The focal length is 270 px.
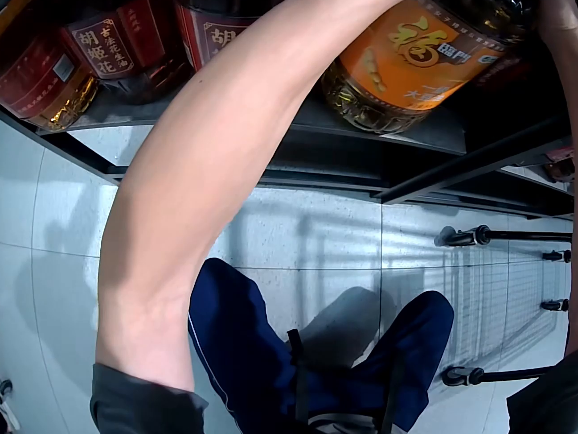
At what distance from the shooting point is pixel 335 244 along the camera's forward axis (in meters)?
0.759

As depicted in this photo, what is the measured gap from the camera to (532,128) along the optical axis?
24.1 centimetres

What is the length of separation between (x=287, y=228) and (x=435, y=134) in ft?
1.552

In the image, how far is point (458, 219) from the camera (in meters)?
0.825

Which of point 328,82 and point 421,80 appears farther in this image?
point 328,82

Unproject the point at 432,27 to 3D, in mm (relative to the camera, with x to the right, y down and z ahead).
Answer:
(97, -141, 143)

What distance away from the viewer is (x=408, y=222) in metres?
0.796

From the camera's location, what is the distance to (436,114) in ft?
1.173

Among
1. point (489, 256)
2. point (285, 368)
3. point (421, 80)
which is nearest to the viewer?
point (421, 80)

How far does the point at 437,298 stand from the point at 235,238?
0.527 meters

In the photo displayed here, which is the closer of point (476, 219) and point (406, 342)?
point (406, 342)

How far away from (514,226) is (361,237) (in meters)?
0.729

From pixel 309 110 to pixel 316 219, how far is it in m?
0.444

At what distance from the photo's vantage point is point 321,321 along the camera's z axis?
2.380ft

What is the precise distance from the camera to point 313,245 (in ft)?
2.453

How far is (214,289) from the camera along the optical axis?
1.540ft

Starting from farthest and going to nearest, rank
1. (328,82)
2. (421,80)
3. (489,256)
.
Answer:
1. (489,256)
2. (328,82)
3. (421,80)

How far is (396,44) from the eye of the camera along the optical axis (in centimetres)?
18.0

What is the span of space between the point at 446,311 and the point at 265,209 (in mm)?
529

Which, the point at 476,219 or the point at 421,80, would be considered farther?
the point at 476,219

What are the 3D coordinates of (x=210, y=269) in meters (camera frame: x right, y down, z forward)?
(-0.147, 0.094, 0.485)

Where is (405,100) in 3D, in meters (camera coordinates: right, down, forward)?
(0.114, -0.120, 0.241)

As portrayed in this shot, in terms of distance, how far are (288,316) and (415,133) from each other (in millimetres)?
565
